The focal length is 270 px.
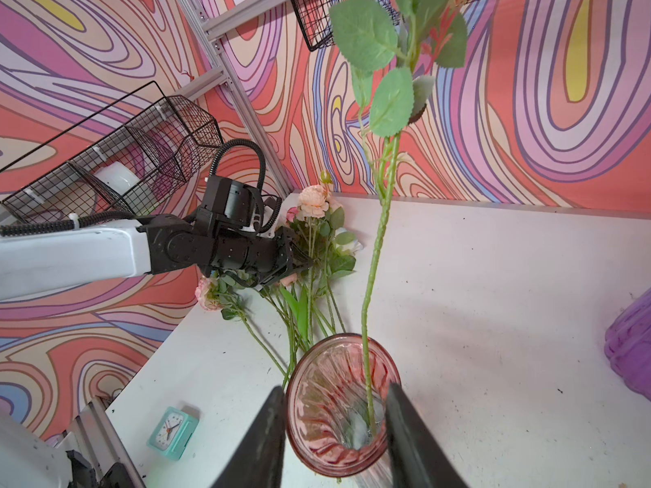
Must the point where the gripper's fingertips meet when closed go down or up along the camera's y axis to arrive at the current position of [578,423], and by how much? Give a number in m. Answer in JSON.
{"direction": "down", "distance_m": 0.142}

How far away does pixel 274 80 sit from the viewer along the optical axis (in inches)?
28.02

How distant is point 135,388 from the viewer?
1.994 ft

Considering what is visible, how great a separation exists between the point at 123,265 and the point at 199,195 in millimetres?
486

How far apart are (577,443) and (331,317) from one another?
1.181 ft

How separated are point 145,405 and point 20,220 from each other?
39.7 centimetres

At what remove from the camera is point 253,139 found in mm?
852

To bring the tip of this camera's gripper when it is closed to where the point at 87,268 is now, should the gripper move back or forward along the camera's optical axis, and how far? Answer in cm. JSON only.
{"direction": "forward", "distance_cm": 19.9}

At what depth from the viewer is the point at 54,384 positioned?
0.586 meters

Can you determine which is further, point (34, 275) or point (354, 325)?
point (354, 325)

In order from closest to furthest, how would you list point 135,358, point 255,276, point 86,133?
point 255,276, point 86,133, point 135,358

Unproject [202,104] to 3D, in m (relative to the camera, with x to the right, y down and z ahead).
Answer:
(-0.324, -0.344, 0.725)

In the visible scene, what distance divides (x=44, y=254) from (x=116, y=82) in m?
0.487

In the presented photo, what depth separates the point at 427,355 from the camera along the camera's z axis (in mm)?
421

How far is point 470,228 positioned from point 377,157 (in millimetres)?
280

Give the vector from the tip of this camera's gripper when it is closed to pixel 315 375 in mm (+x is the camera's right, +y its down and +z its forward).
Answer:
(-10, 62, 154)

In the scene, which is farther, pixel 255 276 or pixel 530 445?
pixel 255 276

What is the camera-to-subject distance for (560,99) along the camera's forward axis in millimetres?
427

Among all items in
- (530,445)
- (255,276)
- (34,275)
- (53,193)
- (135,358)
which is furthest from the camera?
(135,358)

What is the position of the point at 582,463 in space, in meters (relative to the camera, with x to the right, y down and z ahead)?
(0.275, 0.220, 0.288)

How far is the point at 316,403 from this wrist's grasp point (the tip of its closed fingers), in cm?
16.5

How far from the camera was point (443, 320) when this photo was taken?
447 millimetres

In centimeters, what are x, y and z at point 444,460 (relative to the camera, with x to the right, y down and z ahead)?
(2.7, 4.6, 6.2)

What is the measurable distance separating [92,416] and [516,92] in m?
1.030

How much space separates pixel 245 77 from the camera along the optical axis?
2.459 ft

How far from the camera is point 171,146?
0.666 metres

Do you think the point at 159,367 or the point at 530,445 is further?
the point at 159,367
